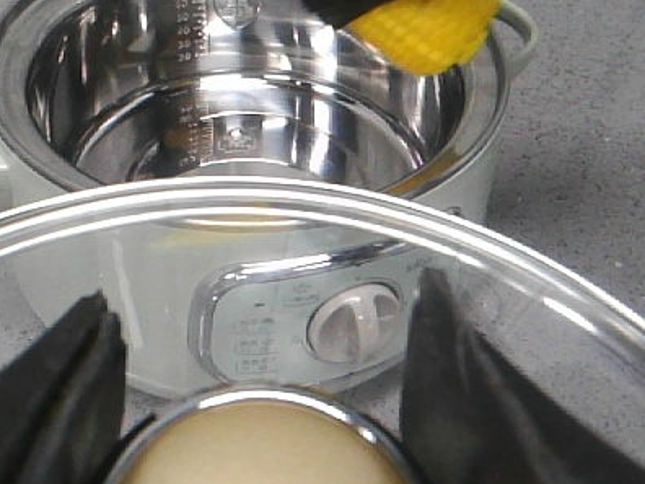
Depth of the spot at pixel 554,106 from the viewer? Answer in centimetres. Approximately 57.0 cm.
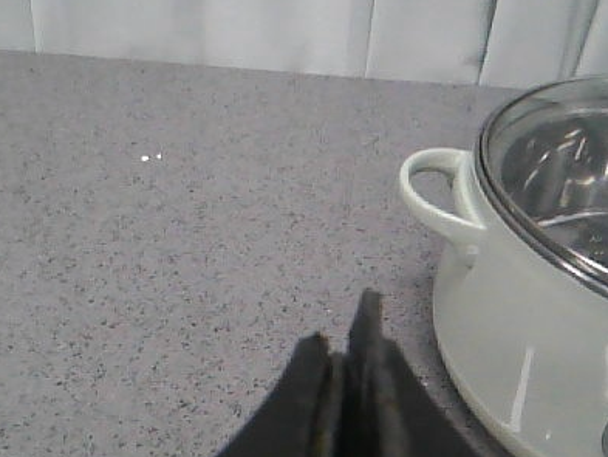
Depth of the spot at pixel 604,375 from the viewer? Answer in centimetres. Approximately 30.3 cm.
